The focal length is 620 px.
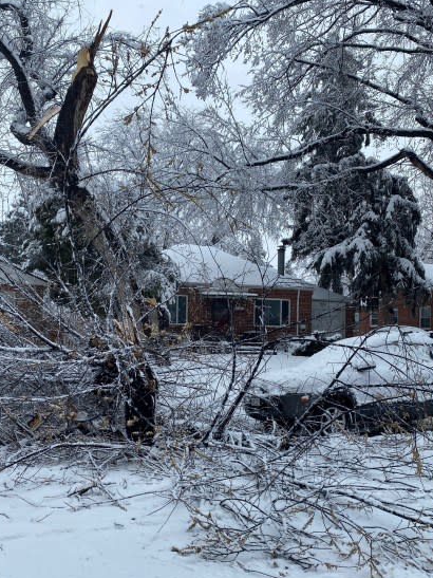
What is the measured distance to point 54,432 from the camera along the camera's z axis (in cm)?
575

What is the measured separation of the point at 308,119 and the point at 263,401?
387 inches

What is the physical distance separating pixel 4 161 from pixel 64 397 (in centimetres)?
663

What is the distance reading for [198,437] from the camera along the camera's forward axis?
5.86m

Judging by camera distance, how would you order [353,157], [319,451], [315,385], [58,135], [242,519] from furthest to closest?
[353,157] → [58,135] → [315,385] → [319,451] → [242,519]

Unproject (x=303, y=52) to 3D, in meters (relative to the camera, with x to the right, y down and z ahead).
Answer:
(1.79, -4.85, 13.01)

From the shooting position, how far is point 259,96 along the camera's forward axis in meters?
13.6

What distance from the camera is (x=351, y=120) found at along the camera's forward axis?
14035 mm

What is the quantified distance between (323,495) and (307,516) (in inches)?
7.7

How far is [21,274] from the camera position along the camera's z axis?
24.7 ft

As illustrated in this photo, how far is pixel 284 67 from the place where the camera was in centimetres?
1304

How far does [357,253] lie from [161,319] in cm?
1461

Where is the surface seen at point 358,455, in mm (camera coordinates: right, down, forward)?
(1319, 1550, 5687)

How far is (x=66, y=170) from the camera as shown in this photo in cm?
981

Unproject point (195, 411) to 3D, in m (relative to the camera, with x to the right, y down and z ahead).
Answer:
(-0.21, 1.23, 6.16)

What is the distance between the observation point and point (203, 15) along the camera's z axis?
1268cm

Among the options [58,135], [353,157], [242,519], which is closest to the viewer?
[242,519]

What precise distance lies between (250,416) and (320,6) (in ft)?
29.9

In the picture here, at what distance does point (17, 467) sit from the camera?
5.41 meters

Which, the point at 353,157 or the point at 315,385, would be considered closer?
the point at 315,385

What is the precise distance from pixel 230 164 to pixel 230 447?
9277 millimetres

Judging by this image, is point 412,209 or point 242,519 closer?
point 242,519

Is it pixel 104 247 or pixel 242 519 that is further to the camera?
pixel 104 247
